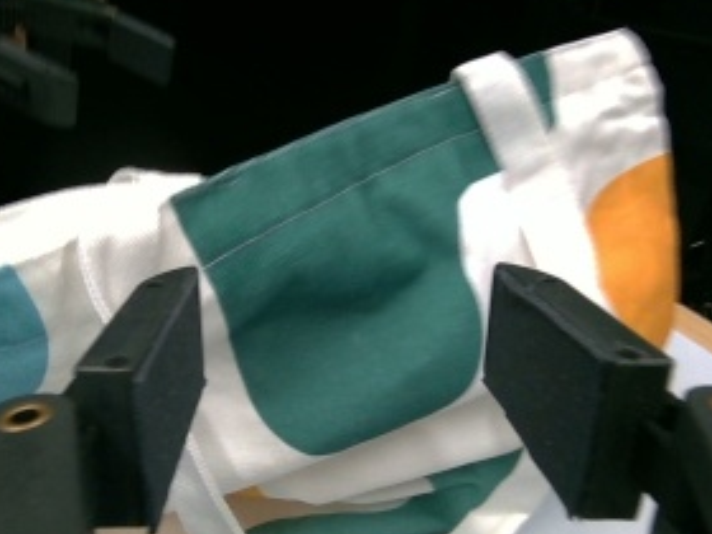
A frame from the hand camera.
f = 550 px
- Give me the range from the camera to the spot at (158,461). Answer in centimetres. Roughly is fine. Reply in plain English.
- The estimated depth of the spot at (158,461) from the camera is 7 centimetres.
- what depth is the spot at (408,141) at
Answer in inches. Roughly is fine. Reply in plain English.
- Relative to the camera, the spot at (408,141) sits at a depth of 9 inches.
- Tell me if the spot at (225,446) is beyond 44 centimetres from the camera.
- no
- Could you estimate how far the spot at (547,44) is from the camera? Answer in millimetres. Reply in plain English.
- The spot at (547,44) appears at a camera distance of 1407 millimetres.
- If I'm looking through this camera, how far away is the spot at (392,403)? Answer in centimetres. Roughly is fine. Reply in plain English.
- In camera coordinates, the spot at (392,403) has a depth of 21 centimetres.
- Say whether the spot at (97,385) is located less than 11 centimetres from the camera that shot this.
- yes
